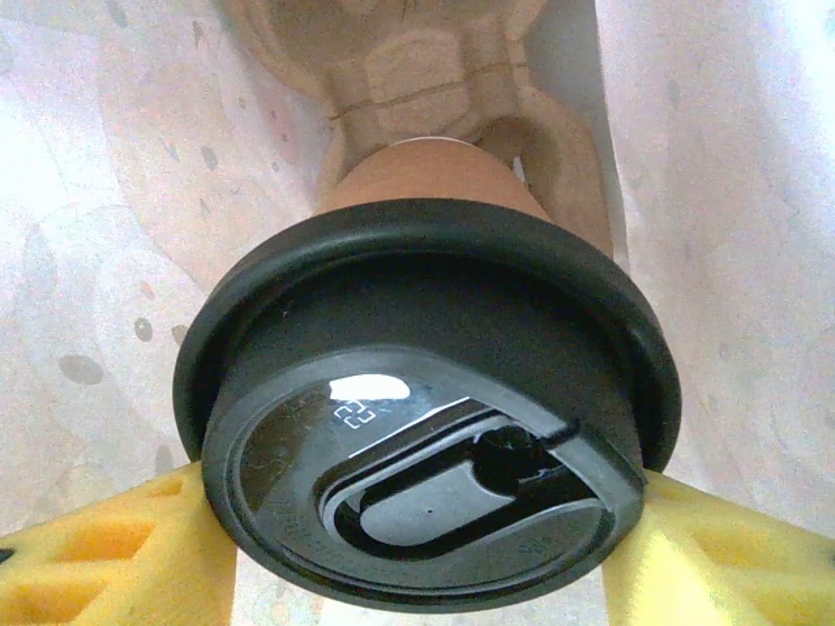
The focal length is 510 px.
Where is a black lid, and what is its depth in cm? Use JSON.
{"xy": [431, 384], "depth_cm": 6.3}
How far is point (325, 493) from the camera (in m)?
0.08
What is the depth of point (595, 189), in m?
0.18
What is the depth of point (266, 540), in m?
0.09
